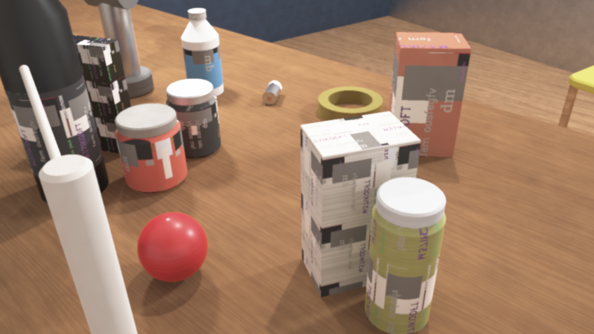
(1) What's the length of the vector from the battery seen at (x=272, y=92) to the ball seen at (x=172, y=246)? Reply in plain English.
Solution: About 45.8 cm apart.
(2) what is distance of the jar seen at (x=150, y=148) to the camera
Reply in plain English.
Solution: 63.9 cm, roughly.
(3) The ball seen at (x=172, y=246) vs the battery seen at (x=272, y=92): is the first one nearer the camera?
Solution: Yes
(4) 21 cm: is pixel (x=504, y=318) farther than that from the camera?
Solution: Yes
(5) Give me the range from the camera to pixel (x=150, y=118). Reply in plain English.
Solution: Its depth is about 65.0 cm.
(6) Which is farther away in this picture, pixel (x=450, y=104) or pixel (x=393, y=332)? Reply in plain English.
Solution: That's pixel (x=450, y=104).
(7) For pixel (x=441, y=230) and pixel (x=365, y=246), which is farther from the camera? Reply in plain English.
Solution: Pixel (x=365, y=246) is deeper.
